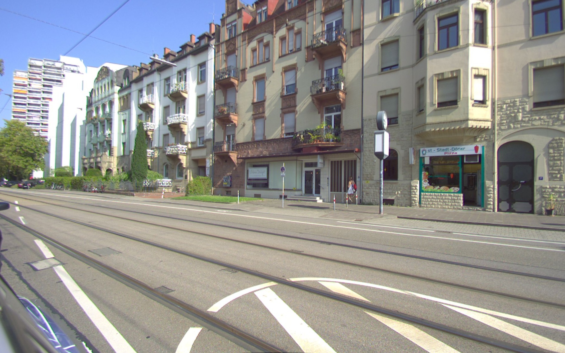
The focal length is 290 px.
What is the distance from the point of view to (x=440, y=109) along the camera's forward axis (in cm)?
1598

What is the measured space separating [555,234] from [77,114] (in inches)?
2907

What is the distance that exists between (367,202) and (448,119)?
679 centimetres

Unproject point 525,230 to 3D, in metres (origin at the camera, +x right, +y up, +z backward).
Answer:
(9.25, -1.98, -10.96)

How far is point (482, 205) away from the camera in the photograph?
15.9 metres

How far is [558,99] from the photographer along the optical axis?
14.1 metres

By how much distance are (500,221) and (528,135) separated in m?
5.35

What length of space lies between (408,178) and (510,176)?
16.1 ft

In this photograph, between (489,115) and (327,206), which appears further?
(327,206)

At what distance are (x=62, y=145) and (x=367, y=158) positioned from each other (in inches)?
2813

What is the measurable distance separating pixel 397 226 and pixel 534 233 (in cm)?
453

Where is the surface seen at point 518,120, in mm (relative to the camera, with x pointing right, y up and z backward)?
(12074, 2678, -14726)

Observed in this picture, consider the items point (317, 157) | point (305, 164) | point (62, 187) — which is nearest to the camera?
point (317, 157)

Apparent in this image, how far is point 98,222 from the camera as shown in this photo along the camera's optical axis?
34.2ft

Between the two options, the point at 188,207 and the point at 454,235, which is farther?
the point at 188,207

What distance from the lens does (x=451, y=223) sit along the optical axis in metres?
12.5

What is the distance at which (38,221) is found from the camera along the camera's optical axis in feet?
34.8

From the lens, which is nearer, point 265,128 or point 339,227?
point 339,227

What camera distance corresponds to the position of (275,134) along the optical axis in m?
25.1

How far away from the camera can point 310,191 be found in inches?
1021

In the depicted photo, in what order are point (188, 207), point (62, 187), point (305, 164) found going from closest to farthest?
point (188, 207) < point (305, 164) < point (62, 187)

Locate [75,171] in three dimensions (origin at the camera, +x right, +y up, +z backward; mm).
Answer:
(-41830, 845, -60695)

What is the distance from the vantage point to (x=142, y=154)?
30.4 m
